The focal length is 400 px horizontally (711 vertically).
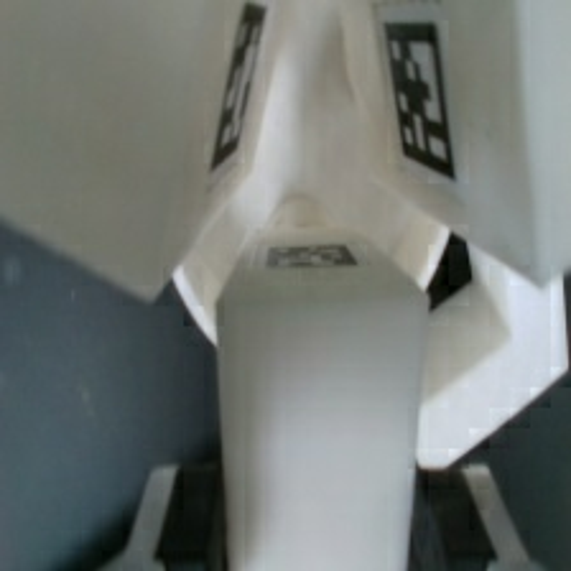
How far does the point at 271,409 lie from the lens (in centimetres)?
7.0

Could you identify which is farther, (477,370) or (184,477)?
(477,370)

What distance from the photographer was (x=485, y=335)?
0.149 m

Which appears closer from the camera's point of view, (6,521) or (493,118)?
(493,118)

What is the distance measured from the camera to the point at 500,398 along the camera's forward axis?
15.2 cm

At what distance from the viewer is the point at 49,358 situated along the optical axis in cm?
16.5

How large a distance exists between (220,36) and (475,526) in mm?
65

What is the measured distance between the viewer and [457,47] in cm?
7.4

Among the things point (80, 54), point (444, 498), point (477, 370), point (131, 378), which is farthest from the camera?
point (131, 378)

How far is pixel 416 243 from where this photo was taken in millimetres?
146

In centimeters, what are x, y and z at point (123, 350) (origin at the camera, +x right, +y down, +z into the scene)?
(-6.9, 1.6, 16.7)

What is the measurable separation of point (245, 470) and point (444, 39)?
5.9 cm

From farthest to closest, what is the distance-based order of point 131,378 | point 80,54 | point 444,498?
point 131,378 → point 444,498 → point 80,54

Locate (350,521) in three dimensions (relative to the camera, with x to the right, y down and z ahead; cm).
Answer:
(1.1, 2.5, 7.5)

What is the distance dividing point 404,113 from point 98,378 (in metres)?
0.136

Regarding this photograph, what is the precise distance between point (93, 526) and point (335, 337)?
163 mm

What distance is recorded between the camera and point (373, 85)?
4.41 inches

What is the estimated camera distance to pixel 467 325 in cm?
15.6

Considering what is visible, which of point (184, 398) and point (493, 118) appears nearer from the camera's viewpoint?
point (493, 118)

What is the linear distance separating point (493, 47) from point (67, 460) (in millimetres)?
182

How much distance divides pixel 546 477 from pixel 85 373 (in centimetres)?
22.1

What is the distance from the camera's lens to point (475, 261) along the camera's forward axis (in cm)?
16.8

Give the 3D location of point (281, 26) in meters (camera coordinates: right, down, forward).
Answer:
(-0.003, -0.049, 0.139)
